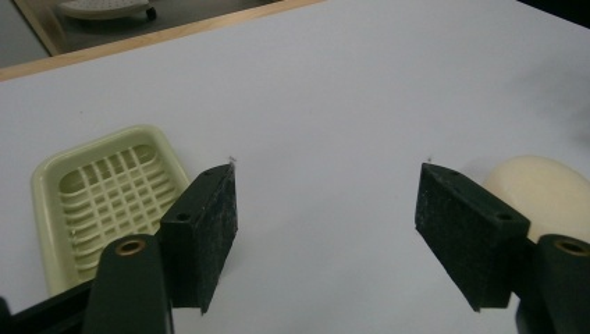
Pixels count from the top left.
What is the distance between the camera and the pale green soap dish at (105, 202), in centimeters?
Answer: Around 19.9cm.
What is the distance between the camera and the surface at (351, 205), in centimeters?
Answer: Around 22.2cm.
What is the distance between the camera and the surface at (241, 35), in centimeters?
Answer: Around 37.2cm.
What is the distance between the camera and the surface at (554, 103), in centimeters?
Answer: Around 30.1cm.
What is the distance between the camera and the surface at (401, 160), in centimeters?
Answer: Around 25.0cm.
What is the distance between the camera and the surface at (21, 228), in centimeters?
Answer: Around 20.5cm.
